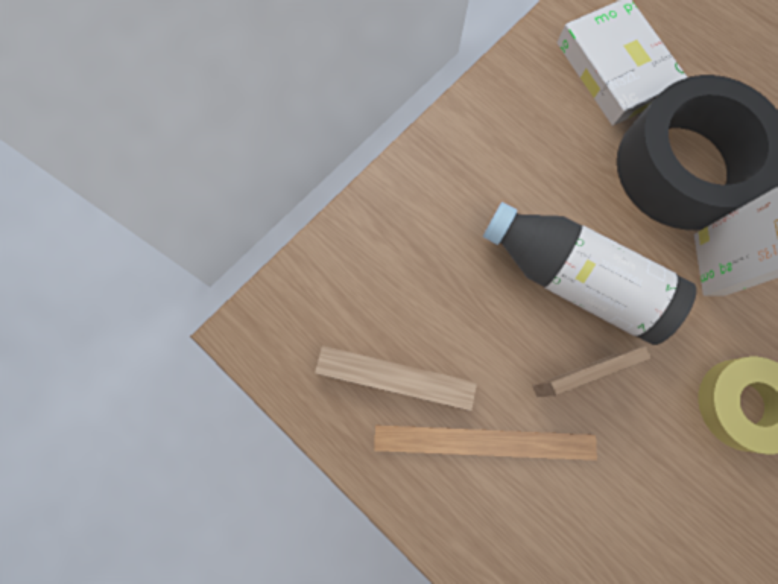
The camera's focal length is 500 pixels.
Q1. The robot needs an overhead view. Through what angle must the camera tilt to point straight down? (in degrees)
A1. around 13 deg

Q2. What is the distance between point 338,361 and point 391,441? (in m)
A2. around 0.071 m

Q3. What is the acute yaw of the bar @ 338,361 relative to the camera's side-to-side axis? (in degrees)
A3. around 13 deg

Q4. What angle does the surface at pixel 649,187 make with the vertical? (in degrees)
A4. around 0 deg

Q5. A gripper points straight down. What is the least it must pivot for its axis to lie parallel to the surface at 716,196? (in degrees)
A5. around 89 deg

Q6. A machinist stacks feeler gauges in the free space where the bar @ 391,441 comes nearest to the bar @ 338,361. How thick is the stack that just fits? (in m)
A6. around 0.014 m

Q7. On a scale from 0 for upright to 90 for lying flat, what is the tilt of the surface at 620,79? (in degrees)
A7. around 90 deg

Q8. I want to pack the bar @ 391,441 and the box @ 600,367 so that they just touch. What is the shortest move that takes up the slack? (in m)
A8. around 0.026 m

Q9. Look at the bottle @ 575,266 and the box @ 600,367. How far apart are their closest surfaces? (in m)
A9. around 0.012 m

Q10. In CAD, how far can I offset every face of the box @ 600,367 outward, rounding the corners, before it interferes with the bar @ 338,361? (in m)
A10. around 0.045 m

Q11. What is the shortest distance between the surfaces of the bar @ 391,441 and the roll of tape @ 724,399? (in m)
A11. around 0.085 m

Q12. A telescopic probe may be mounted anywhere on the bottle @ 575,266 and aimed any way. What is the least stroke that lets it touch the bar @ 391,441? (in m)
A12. around 0.079 m

